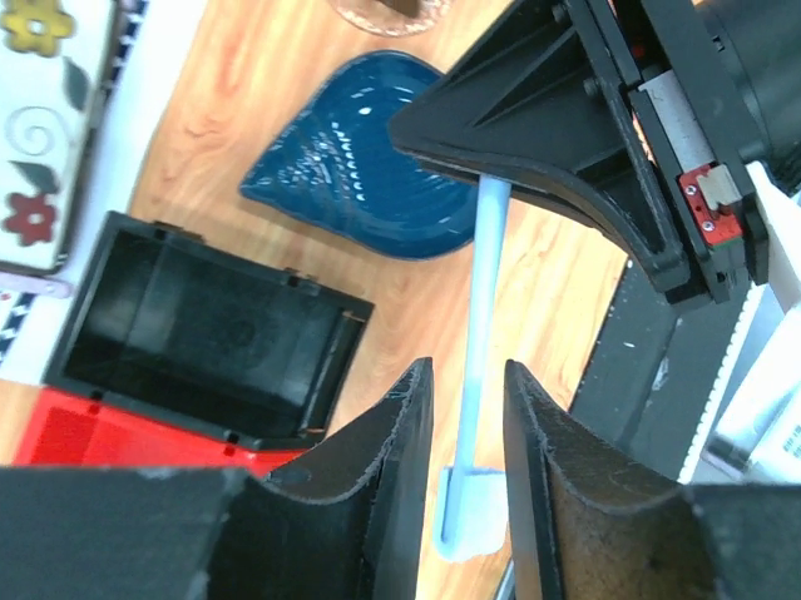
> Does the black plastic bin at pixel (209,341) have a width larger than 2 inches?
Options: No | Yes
Yes
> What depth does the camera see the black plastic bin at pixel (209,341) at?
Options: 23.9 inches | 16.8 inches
16.8 inches
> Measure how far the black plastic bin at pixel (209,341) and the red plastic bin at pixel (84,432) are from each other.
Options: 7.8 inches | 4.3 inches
4.3 inches
